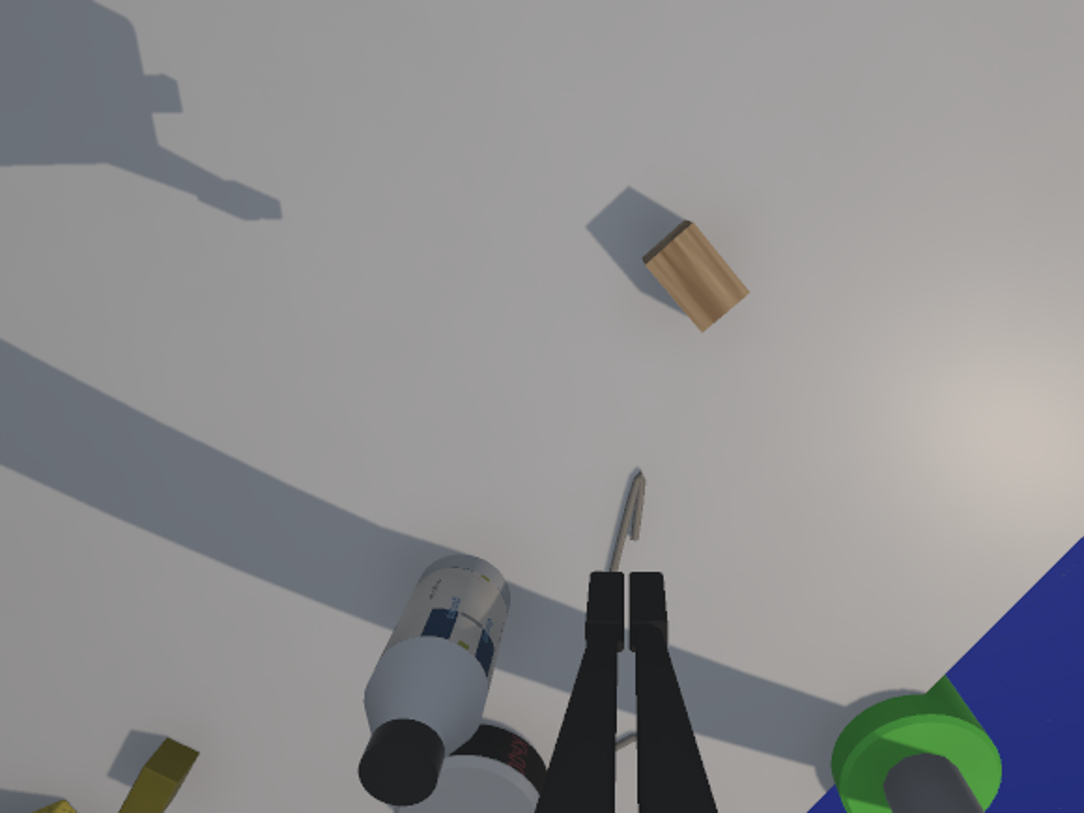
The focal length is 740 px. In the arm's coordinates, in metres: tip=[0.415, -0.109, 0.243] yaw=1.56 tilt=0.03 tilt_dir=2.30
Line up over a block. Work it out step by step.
Block: pixel (696, 275)
Where the gripper would land: (618, 376)
Offset right in the image ≈ 0.032 m
Offset up in the image ≈ 0.051 m
Image right, in the arm's axes = (cos(yaw), sin(yaw)) = (cos(1.56), sin(1.56)) = (0.011, 1.000)
Image up, in the arm's axes = (-sin(yaw), cos(yaw)) = (-1.000, 0.011)
Move = offset right × image right + offset up × image up = 0.032 × (0.011, 1.000) + 0.051 × (-1.000, 0.011) = (-0.051, 0.033) m
Goal = tip + move = (0.415, -0.109) + (-0.051, 0.033) = (0.364, -0.076) m
Distance to move = √((-0.051)² + 0.033²) = 0.061 m
Already lined up (within 0.02 m)? 0.061 ≥ 0.02, so no
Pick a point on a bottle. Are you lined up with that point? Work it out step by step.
Bottle: pixel (432, 677)
Where the gripper would land: (618, 376)
Offset right in the image ≈ -0.076 m
Offset up in the image ≈ -0.102 m
Image right, in the arm's axes = (cos(yaw), sin(yaw)) = (cos(1.56), sin(1.56)) = (0.011, 1.000)
Image up, in the arm's axes = (-sin(yaw), cos(yaw)) = (-1.000, 0.011)
Move = offset right × image right + offset up × image up = -0.076 × (0.011, 1.000) + (-0.102) × (-1.000, 0.011) = (0.101, -0.077) m
Goal = tip + move = (0.415, -0.109) + (0.101, -0.077) = (0.516, -0.186) m
Distance to move = √(0.101² + (-0.077)²) = 0.127 m
Lined up (within 0.02 m)? 0.127 ≥ 0.02, so no
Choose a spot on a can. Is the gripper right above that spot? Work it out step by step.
Can: pixel (477, 806)
Where the gripper would land: (618, 376)
Offset right in the image ≈ -0.078 m
Offset up in the image ≈ -0.231 m
Image right, in the arm's axes = (cos(yaw), sin(yaw)) = (cos(1.56), sin(1.56)) = (0.011, 1.000)
Image up, in the arm's axes = (-sin(yaw), cos(yaw)) = (-1.000, 0.011)
Move = offset right × image right + offset up × image up = -0.078 × (0.011, 1.000) + (-0.231) × (-1.000, 0.011) = (0.230, -0.081) m
Goal = tip + move = (0.415, -0.109) + (0.230, -0.081) = (0.645, -0.190) m
Distance to move = √(0.230² + (-0.081)²) = 0.244 m
Lined up (within 0.02 m)? 0.244 ≥ 0.02, so no
